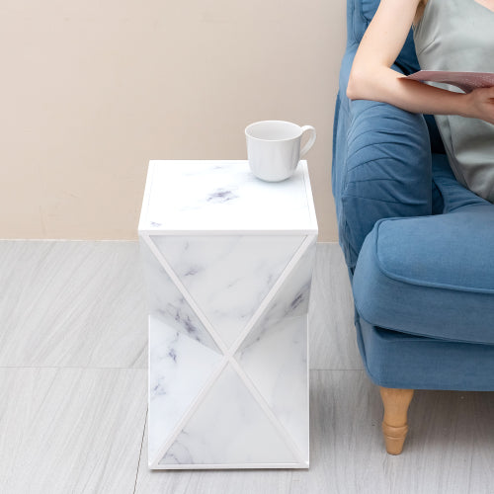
Operator: What's the depth of the wooden turned sofa leg at pixel (395, 417) in this frame? I need it in feet. Leave out the unit.
Robot: 6.6
Operator: dist the mug rim at pixel (272, 122) to the white ceramic mug at pixel (276, 148)? I need it in feet. Leave out the unit.
Robot: 0.4
Operator: Depth estimate for the marble textured table top at pixel (224, 200), please. I need it in feet. Leave out the unit.
Robot: 6.4
Operator: What's the depth of the white ceramic mug at pixel (276, 148) in this frame? I need it in feet. Leave out the unit.
Robot: 6.4
